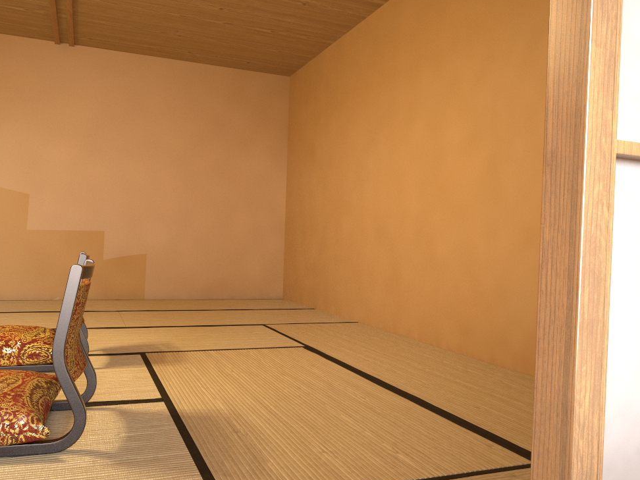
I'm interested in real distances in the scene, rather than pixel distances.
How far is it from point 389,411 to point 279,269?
4.44 metres

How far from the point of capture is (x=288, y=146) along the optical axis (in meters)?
6.58

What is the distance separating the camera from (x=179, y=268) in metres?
6.14

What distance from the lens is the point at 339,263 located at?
5.17 metres

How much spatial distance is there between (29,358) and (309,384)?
127cm

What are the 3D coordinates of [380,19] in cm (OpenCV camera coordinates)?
(48, -172, 460)

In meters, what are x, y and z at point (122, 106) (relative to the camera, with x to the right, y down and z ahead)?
(-2.00, -1.34, 5.93)

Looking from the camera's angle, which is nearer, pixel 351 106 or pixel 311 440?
pixel 311 440

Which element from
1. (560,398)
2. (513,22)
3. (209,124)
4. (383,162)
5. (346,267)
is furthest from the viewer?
(209,124)

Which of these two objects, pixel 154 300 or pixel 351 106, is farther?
pixel 154 300

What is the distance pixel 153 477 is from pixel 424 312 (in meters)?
2.62

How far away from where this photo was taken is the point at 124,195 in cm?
593

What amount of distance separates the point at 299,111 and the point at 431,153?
107 inches

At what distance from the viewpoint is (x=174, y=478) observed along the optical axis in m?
1.52

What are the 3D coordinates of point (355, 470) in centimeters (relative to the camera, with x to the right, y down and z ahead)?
(10, 64, 161)

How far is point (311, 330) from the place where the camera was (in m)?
4.25

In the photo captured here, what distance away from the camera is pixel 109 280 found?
19.3ft

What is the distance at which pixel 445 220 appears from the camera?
145 inches

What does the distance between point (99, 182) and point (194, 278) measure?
1358 millimetres

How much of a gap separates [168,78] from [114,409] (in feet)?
15.3

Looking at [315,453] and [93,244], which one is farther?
[93,244]

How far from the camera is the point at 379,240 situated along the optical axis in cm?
449

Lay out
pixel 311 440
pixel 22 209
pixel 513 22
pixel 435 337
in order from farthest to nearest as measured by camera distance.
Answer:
pixel 22 209
pixel 435 337
pixel 513 22
pixel 311 440
